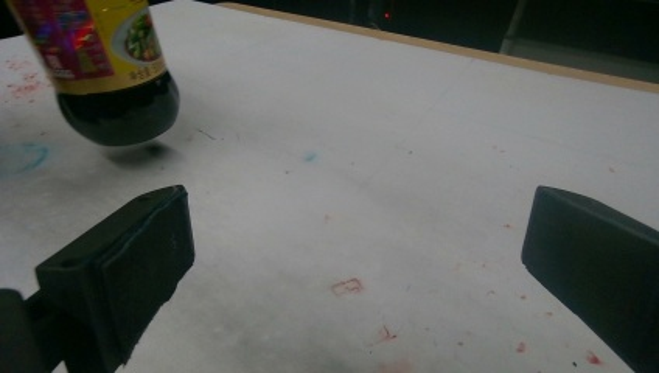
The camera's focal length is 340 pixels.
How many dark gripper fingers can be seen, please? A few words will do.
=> Two gripper fingers
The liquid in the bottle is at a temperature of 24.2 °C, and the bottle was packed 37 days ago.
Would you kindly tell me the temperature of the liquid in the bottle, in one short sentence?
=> The liquid in the bottle is at 24.2 °C.
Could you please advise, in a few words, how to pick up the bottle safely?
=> Grip its body firmly, keep upright
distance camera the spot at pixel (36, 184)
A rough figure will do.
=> 8 in.
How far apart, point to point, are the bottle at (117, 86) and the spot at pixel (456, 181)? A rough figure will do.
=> 9 in.
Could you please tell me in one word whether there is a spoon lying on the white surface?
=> No
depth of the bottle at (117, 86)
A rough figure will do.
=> 8 in.
